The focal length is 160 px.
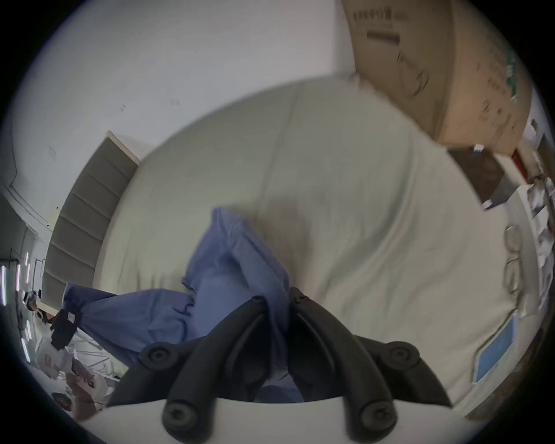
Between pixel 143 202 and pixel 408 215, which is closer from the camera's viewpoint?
pixel 408 215

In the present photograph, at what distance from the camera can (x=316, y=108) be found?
405 mm

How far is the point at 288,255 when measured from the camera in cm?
23.7

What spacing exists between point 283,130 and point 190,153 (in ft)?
1.24

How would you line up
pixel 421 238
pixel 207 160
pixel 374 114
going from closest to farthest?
pixel 421 238 < pixel 374 114 < pixel 207 160

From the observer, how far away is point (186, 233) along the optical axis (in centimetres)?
33.0

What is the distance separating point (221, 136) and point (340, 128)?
0.39 meters

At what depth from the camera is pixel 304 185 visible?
0.933 feet

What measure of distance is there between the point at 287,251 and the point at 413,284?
0.19m

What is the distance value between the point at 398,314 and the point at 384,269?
0.214ft

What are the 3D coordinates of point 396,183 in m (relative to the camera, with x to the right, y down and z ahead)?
(0.203, -0.066, 0.227)

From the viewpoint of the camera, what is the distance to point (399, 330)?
0.456ft

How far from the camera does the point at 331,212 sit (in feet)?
0.80

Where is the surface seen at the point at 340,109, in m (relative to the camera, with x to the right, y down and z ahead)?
(0.179, -0.319, 0.370)

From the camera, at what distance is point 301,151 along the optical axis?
1.078 feet

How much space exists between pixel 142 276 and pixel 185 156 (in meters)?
0.46

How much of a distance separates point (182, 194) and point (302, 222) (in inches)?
13.97

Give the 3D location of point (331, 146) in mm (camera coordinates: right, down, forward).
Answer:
(114, -160, 309)

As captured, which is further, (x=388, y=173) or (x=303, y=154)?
(x=303, y=154)

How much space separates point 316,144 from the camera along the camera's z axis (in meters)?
0.32

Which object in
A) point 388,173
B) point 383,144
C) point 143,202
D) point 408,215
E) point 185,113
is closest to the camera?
point 408,215

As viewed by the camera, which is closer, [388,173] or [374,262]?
[374,262]

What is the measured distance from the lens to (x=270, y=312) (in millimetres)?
86
